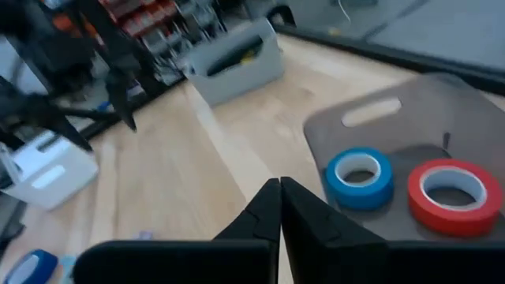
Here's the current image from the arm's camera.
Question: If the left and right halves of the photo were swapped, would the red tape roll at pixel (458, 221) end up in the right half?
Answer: No.

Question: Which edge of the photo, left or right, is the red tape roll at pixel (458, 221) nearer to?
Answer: Right.

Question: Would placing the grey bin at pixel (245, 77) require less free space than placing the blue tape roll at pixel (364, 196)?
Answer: No.

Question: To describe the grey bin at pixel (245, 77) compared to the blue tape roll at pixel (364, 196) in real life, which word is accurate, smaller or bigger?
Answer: Bigger.

